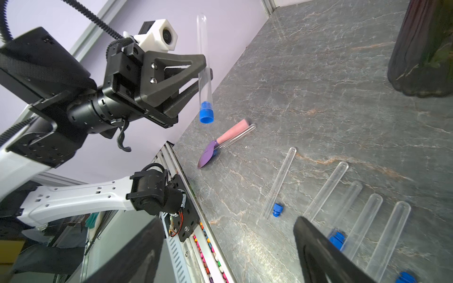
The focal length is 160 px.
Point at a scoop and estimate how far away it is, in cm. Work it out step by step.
Position in the image: (241, 126)
Opposite edges: (198, 161), (246, 120)
Apparent size = √((246 - 198)² + (161 - 120)²) = 63 px
True size ≈ 18.8 cm
Distance = focal length · true size / apparent size = 160 · 18.8 / 63 = 47.7 cm
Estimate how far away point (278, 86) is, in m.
0.45
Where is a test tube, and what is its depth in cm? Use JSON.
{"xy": [313, 208], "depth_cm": 27.1}
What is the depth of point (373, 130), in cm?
27.0
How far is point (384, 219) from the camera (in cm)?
21.7
